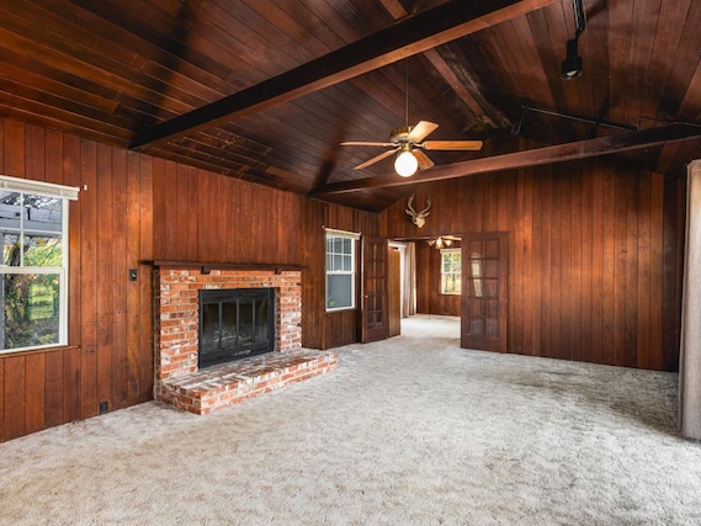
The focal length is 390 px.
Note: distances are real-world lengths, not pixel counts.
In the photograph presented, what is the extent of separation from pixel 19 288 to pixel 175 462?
2076 millimetres

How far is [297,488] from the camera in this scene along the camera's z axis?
242 cm

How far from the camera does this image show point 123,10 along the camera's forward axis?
2.41 m

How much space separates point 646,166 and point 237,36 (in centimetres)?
581

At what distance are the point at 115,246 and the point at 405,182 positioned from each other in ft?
11.6

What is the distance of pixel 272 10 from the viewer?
8.96ft

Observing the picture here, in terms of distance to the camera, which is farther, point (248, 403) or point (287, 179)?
point (287, 179)

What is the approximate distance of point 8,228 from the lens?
3.18 meters

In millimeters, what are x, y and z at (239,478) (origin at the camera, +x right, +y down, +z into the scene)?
(-729, 1412, 2515)

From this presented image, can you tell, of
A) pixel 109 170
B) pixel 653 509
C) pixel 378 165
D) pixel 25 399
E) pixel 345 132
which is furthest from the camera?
pixel 378 165

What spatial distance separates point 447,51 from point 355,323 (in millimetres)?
4948

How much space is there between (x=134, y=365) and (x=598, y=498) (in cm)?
405

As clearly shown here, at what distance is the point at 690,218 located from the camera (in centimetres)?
347

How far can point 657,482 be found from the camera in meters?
2.60

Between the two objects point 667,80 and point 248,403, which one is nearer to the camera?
point 667,80

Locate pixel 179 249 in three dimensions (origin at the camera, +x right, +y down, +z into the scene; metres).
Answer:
(-1.97, -0.16, 4.39)

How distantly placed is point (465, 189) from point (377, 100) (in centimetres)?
338

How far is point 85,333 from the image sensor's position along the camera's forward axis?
3.56m

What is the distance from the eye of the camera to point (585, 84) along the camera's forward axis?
3831 millimetres

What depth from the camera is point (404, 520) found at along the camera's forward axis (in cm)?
213

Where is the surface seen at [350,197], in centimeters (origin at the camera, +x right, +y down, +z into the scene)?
(-1, -117, 693)

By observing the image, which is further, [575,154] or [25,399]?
[575,154]

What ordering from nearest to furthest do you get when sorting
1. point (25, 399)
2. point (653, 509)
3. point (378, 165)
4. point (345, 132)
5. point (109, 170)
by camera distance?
point (653, 509) → point (25, 399) → point (109, 170) → point (345, 132) → point (378, 165)
